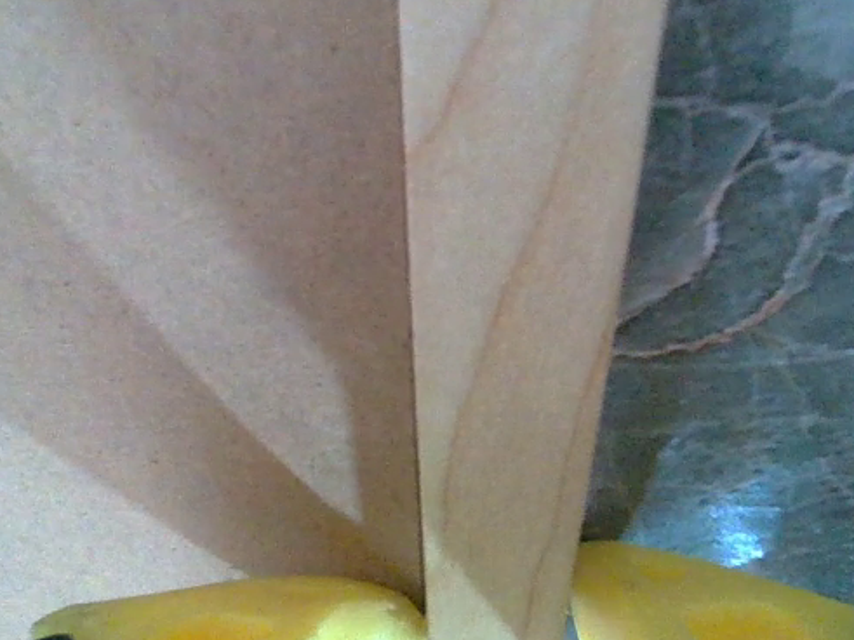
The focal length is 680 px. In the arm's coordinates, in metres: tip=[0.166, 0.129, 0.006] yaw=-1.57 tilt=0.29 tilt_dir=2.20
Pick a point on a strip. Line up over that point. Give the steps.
Strip: at (526, 242)
Where the gripper would land: (465, 561)
Gap right in the image ≈ 0.007 m
Gap up in the image ≈ 0.058 m
Image right, in the arm's axes = (cos(yaw), sin(yaw)) = (cos(-1.57), sin(-1.57)) = (0.001, -1.000)
Image up, in the arm's axes = (-sin(yaw), cos(yaw)) = (1.000, 0.001)
Move = gap right × image right + gap up × image up = 0.007 × (0.001, -1.000) + 0.058 × (1.000, 0.001) = (0.058, -0.007) m
Goal = tip + move = (0.166, 0.129) + (0.058, -0.007) = (0.224, 0.122) m
Distance to move = √(0.058² + (-0.007)²) = 0.058 m
Lined up already (within 0.02 m)? 0.058 ≥ 0.02, so no
